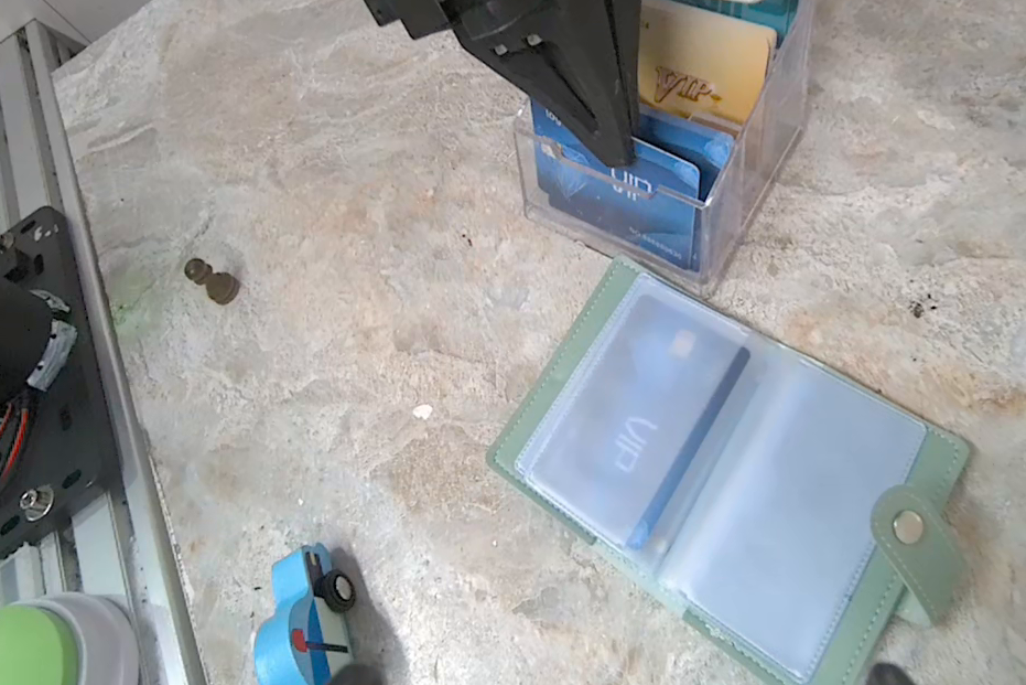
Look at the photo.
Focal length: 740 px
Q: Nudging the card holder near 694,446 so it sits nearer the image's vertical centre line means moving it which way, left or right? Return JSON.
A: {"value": "left"}
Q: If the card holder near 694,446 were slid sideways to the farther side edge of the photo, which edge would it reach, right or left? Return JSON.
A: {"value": "left"}
